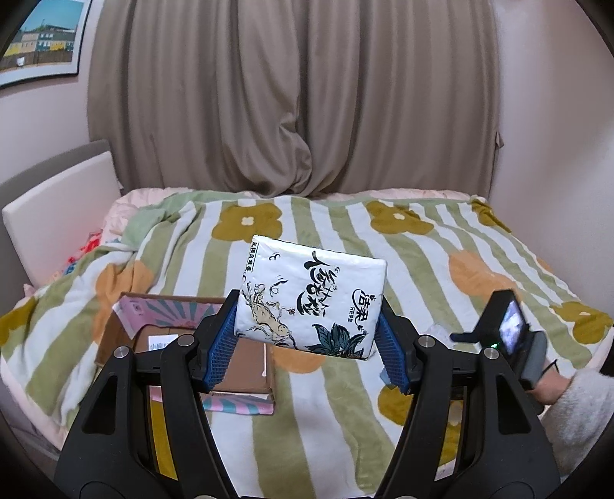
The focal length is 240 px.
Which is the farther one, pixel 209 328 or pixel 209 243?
pixel 209 243

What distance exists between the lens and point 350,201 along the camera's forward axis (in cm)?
97.1

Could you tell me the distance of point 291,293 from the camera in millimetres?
96

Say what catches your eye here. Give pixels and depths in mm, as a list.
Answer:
- white tissue pack [311, 299]: 95 mm
- bed [441, 245]: 626 mm
- open cardboard box [238, 368]: 364 mm

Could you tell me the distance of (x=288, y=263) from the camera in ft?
0.323

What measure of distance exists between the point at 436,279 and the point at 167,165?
47.74 inches

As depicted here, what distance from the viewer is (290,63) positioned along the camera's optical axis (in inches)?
30.02

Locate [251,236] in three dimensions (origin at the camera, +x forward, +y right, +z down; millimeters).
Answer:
(737, -179, 8)

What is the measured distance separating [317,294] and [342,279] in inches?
0.49

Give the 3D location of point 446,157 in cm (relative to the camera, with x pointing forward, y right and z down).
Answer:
(107.8, 75.6, -42.0)

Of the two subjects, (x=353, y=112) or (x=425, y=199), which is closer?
(x=353, y=112)

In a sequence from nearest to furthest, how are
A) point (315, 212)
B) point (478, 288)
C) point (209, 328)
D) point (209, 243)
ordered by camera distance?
point (209, 328) → point (478, 288) → point (209, 243) → point (315, 212)

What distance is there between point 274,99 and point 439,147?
2.837ft

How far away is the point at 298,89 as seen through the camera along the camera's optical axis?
2.687 ft

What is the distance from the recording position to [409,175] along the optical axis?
1124 millimetres

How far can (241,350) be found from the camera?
39.8 cm

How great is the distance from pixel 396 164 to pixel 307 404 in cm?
111.1

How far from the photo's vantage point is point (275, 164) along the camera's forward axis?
3.173ft
